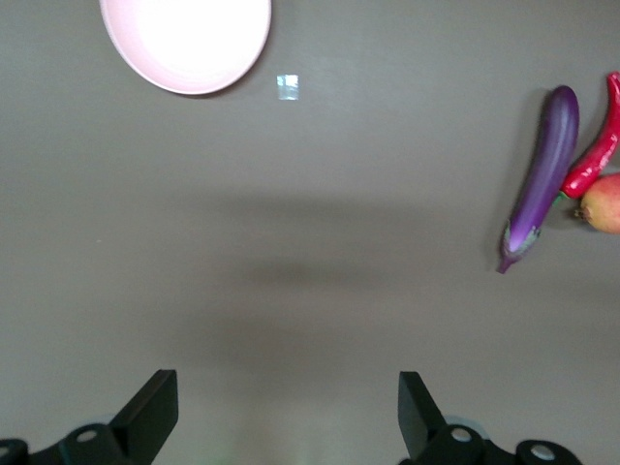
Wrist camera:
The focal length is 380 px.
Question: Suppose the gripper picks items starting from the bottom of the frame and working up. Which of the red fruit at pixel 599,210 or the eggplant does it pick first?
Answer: the red fruit

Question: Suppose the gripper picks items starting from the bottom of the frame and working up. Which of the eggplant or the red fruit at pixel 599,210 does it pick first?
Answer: the red fruit

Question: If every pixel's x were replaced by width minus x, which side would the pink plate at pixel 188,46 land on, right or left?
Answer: right

